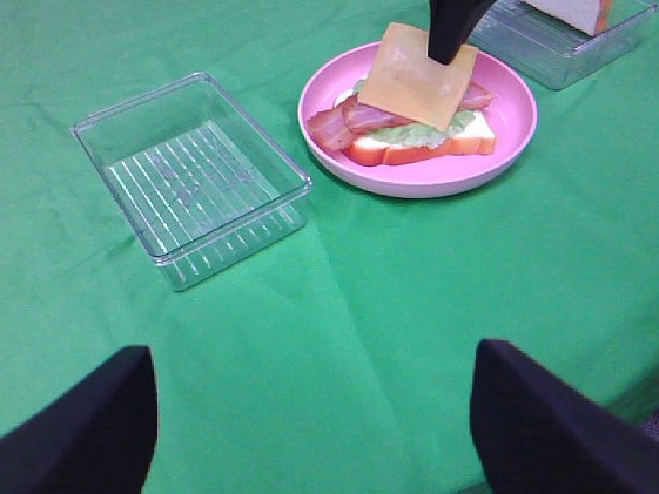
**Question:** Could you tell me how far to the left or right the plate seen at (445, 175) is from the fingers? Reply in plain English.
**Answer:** Approximately 12.1 cm to the right.

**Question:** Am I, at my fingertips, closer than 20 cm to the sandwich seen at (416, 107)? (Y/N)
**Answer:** N

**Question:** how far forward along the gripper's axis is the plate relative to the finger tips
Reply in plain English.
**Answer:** 38.1 cm ahead.

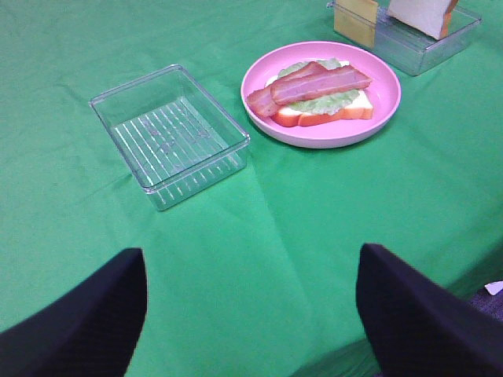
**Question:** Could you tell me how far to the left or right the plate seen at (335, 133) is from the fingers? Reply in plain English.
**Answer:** Approximately 11.7 cm to the right.

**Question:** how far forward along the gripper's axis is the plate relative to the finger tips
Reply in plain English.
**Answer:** 38.2 cm ahead.

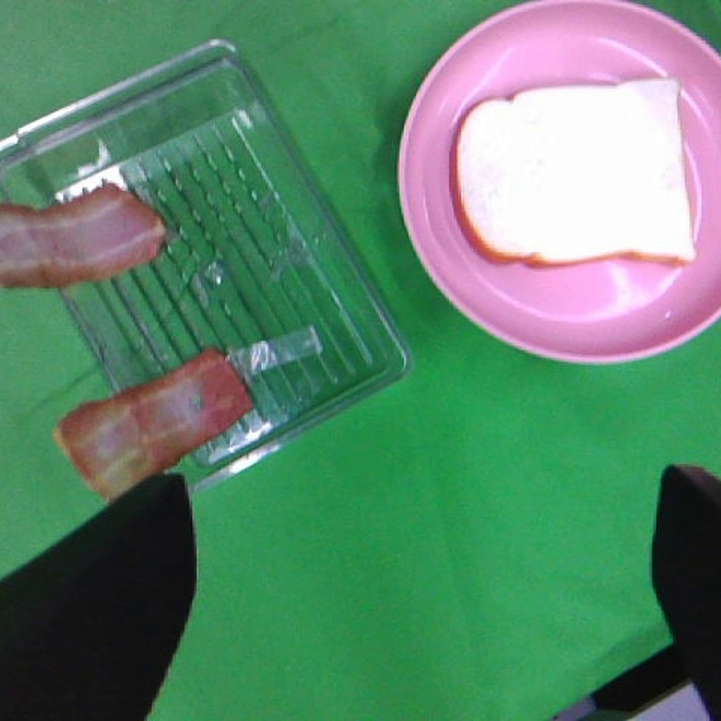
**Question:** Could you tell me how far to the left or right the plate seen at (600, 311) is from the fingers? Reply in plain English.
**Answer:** Approximately 10.7 cm to the right.

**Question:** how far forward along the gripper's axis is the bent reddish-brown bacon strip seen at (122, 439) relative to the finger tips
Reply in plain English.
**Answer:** 19.1 cm ahead.

